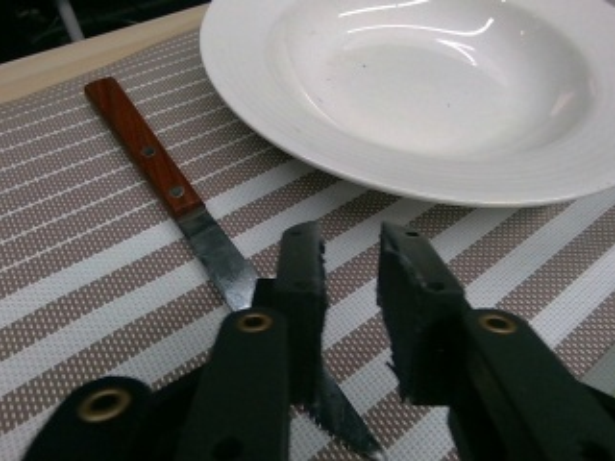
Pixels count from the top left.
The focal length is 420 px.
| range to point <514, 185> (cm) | 14 |
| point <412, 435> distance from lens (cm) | 12 |
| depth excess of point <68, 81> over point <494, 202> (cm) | 11 |
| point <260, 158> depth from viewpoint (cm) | 19 |
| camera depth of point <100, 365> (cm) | 13 |
